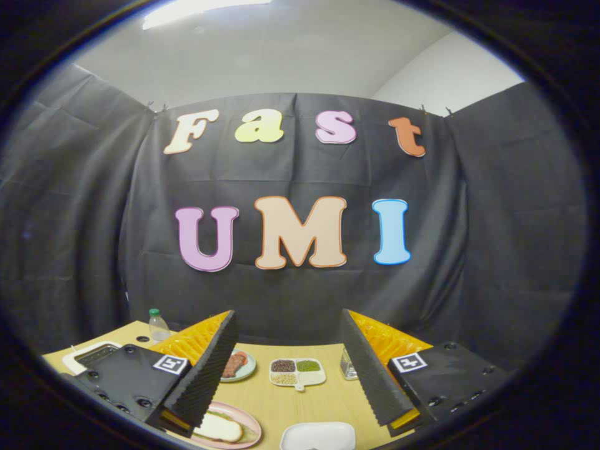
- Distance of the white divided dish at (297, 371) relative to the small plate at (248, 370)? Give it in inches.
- 5.8 inches
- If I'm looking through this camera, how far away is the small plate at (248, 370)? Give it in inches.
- 17.3 inches
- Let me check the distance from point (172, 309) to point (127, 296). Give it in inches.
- 10.6 inches
